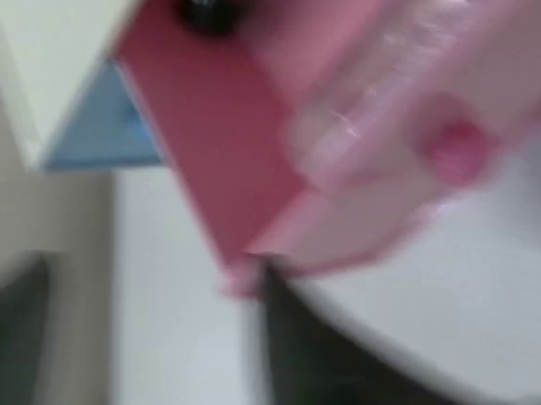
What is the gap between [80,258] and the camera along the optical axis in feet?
2.114

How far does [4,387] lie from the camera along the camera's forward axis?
0.353 ft

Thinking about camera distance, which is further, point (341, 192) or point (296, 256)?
point (296, 256)

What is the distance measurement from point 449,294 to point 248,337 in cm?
15.4

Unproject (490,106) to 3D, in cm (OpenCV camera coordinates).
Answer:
(5.8, -2.6, 20.6)

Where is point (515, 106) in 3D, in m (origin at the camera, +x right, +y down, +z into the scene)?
(0.067, -0.027, 0.214)

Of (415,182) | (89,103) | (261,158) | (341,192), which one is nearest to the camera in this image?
(341,192)

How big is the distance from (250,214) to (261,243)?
0.018 m

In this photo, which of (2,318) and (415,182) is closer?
(2,318)

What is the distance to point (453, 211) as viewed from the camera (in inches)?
13.81

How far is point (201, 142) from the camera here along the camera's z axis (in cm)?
26.6

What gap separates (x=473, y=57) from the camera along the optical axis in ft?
0.577

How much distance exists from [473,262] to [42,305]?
249 mm

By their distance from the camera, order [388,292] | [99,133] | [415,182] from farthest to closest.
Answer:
[388,292], [99,133], [415,182]

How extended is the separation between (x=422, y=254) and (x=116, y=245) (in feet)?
0.967

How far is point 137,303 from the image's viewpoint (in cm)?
56.8

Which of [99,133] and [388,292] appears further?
[388,292]

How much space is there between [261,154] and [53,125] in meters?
0.091

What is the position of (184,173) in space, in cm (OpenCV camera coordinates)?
(-3.0, -1.0, 25.4)

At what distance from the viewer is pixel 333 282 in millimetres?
411

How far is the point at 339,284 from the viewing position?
0.408 metres

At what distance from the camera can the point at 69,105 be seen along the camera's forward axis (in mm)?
290

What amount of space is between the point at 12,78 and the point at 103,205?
0.323 meters
